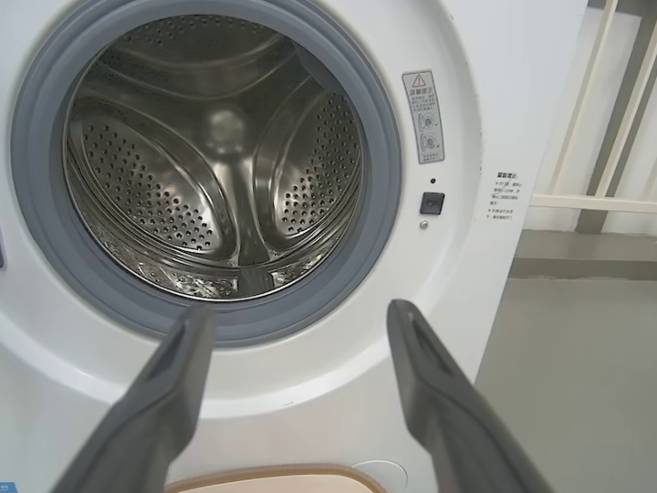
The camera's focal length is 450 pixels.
Please compute the straight-line distance between the spot at pixel (15, 485) and the spot at pixel (240, 365). Give it in mm. Answer: About 294 millimeters, straight-line.
Which has the larger distance to the camera, the spot at pixel (78, 239) or the spot at pixel (630, 378)? Answer: The spot at pixel (630, 378) sits farther back.
How far is the spot at pixel (154, 191) from me, looking through this camera? Give it in mm. Answer: About 761 millimeters from the camera.
Please tell me the depth of the spot at pixel (162, 197) as seen from the camera. Give it in mm. Answer: 767 millimeters or so.
